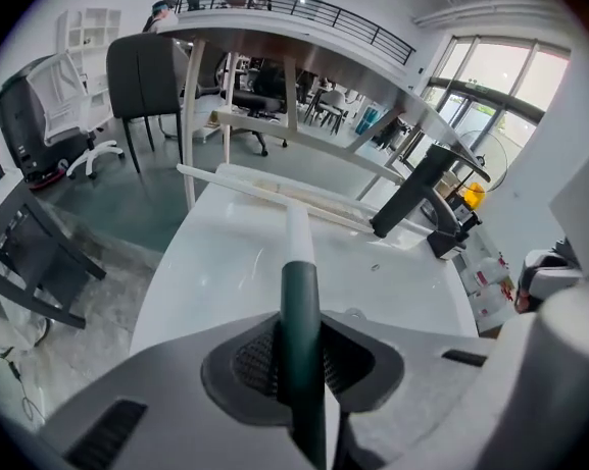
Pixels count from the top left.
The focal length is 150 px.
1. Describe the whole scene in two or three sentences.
A gripper in the foreground holds a T-shaped tool over a glossy white surface. Behind it are a raised curved tabletop, several chairs and a grey floor. Large windows let in light on the right, and a black railing runs along an upper level at the top.
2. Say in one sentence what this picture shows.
A gripper holds a T-shaped tool with a dark handle over a smooth white surface in a bright room with chairs.
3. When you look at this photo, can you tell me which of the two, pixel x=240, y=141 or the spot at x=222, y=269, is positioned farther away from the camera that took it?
Pixel x=240, y=141 lies farther out.
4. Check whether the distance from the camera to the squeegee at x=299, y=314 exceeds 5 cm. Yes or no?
yes
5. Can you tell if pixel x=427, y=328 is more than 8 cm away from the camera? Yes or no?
yes
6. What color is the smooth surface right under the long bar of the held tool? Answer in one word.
White
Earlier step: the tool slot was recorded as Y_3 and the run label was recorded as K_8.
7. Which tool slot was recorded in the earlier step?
Tool slot Y_3
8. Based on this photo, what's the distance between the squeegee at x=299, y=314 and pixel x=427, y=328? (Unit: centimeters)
Close to 26.8 cm.
